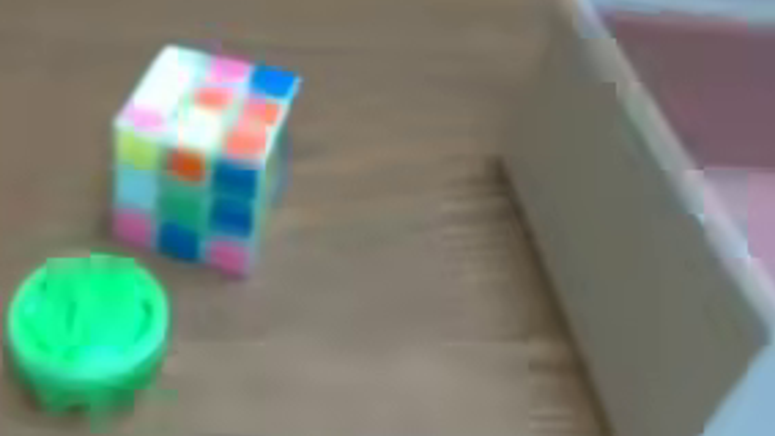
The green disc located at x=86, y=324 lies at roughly 287 millimeters from the camera.
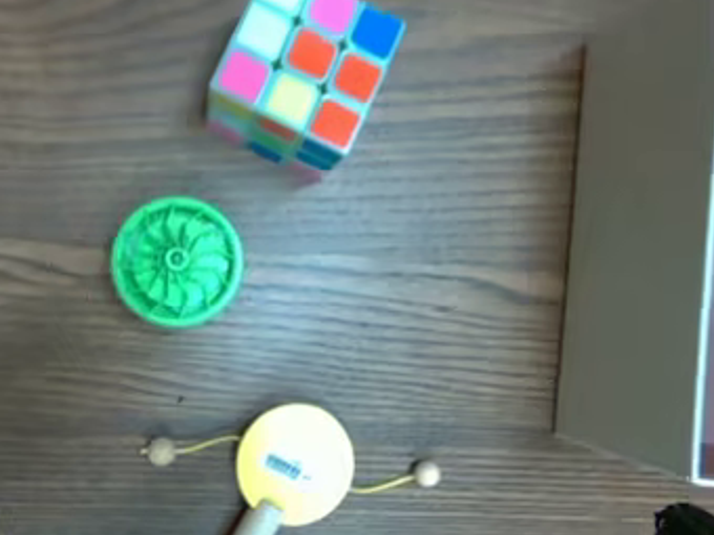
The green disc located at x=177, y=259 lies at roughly 266 millimeters from the camera.
